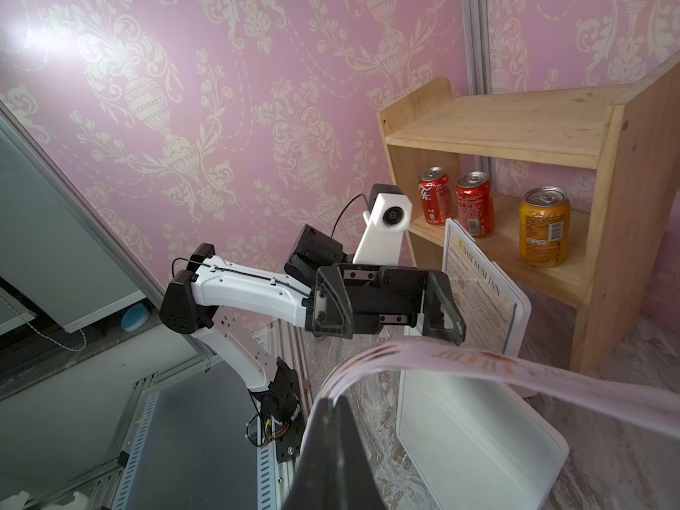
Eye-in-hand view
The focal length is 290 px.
[INFO] the point at (324,207) depth: 32 inches
[INFO] straight-line distance the point at (175,33) to the point at (20,381): 46 inches
[INFO] the point at (103,230) camera distance: 27 inches
[INFO] line length the point at (653,40) to the point at (103,230): 43 inches
[INFO] the point at (115,244) to the point at (324,207) straight line: 22 inches
